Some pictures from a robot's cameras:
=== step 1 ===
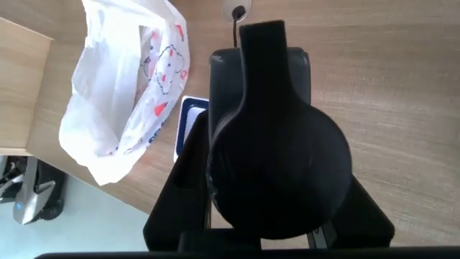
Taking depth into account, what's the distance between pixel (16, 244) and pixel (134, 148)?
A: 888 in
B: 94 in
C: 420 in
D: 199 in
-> B
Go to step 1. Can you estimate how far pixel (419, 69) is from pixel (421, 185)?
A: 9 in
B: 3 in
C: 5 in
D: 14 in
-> C
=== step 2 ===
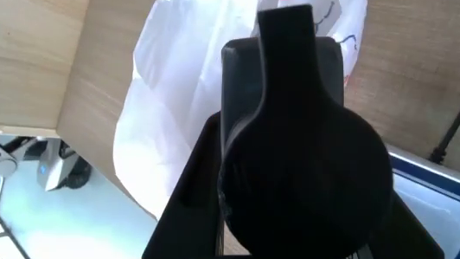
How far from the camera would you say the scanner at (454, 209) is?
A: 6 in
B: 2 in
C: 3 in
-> A
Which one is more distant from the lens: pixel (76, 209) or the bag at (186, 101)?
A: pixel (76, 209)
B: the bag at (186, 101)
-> A
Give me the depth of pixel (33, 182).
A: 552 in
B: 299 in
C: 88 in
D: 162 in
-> C
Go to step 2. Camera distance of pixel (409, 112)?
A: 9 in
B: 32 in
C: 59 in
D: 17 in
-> A
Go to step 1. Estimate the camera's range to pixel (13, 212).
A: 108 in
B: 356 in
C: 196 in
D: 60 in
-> D
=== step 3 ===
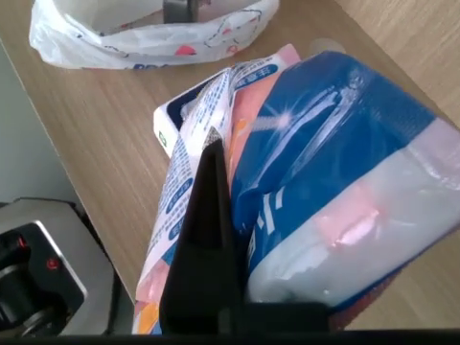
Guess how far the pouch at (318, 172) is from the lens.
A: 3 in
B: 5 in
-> A
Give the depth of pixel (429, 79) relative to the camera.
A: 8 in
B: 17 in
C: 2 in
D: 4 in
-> B
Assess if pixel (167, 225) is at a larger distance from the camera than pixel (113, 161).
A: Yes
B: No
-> B
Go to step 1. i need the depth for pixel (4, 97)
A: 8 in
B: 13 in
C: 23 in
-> C
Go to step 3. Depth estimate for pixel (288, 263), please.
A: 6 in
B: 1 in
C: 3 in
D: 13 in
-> C
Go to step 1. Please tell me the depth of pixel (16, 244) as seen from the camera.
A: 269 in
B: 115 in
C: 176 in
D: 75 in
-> D
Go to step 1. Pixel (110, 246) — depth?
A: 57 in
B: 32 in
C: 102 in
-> A
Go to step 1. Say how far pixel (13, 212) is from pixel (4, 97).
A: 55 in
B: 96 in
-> A
